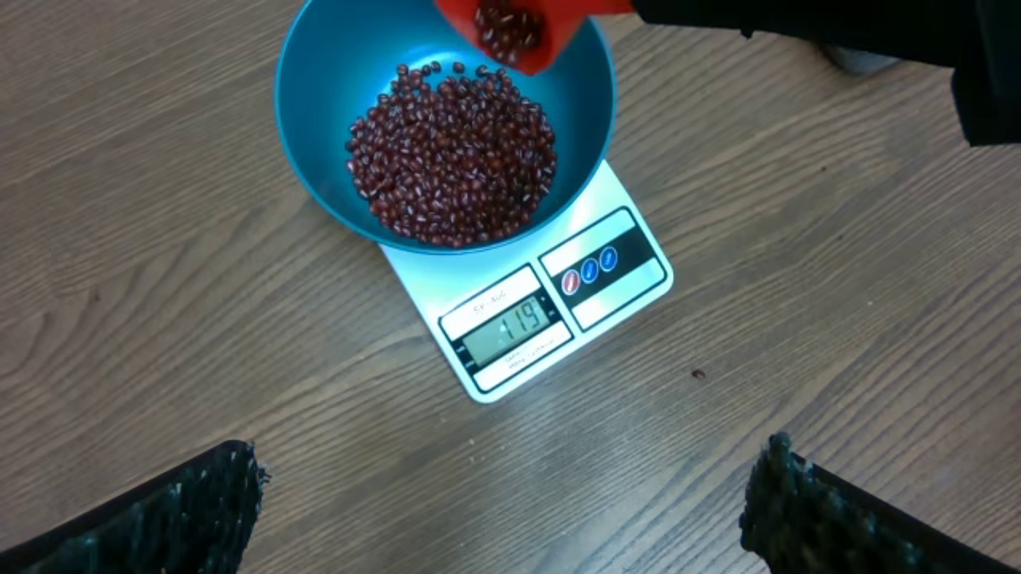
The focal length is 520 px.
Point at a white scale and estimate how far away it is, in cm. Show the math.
Location: (516, 302)
Edges: (431, 329), (636, 209)
Span in the image = √((636 - 431)² + (329 - 209)²) = 238 px
Physical span ≈ 15.0 cm
Distance = focal length × physical span / span in the image = 520 × 15.0 / 238 = 32.8 cm
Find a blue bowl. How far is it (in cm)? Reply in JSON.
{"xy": [356, 37], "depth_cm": 29.0}
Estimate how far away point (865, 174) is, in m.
0.370
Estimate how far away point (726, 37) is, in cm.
38.1
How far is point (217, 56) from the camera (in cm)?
35.8
